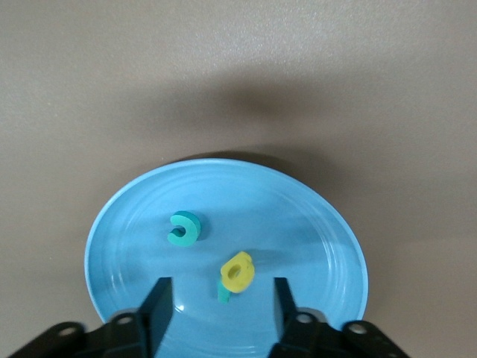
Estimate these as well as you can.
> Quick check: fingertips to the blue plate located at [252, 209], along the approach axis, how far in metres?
0.035
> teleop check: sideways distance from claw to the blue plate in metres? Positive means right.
+0.018
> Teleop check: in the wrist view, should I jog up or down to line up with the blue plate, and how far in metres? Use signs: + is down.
-0.041
